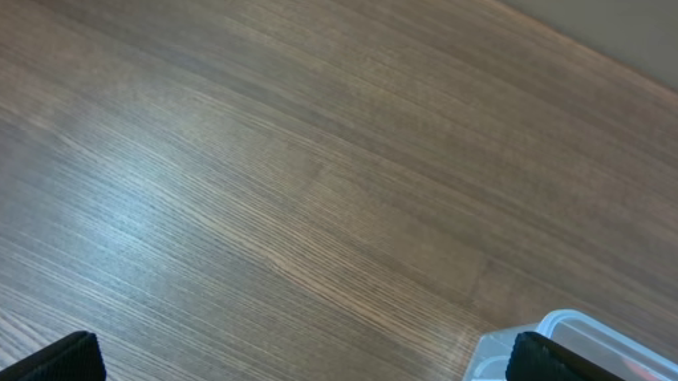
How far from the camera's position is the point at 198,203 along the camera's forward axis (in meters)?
0.344

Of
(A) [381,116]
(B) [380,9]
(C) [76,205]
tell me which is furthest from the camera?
(B) [380,9]

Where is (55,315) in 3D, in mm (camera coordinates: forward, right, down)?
(295, -205, 90)

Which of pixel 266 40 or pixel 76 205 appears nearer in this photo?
pixel 76 205

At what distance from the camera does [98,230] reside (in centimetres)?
32.1

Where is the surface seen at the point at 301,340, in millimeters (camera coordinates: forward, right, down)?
(323, -28, 114)

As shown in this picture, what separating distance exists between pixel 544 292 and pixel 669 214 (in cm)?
16.4

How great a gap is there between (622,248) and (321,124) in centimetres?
29.9

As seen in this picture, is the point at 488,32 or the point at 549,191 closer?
the point at 549,191

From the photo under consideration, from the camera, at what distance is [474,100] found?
43.4cm

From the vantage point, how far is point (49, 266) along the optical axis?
0.305 metres

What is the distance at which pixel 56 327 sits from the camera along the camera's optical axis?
0.959 feet

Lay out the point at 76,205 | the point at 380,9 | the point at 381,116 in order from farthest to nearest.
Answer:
the point at 380,9, the point at 381,116, the point at 76,205

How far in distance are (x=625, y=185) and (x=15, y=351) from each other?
0.539 meters

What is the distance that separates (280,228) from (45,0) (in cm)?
30.5

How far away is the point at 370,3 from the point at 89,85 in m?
0.284

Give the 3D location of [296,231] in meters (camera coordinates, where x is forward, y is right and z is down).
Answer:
(0.352, -0.035, 0.034)

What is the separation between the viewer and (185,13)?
1.327 feet

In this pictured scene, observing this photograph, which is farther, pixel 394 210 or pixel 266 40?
pixel 266 40

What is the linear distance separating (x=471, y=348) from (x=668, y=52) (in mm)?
378

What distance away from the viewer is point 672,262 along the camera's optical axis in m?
0.413

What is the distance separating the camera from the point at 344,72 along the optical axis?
41.7 cm

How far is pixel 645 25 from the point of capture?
0.457 meters
